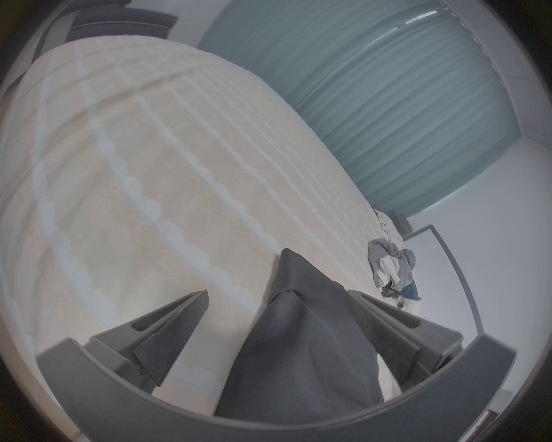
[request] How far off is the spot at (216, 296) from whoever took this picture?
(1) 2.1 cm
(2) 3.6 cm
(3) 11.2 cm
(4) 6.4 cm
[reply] 3
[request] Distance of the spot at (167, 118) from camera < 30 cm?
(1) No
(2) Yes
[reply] 2
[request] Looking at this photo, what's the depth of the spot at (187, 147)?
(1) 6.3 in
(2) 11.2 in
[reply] 1
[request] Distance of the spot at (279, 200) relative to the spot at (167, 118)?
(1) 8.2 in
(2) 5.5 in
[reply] 1
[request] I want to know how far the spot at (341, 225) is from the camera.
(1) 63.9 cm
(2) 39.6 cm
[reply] 2
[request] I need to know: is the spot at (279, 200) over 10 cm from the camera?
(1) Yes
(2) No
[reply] 1
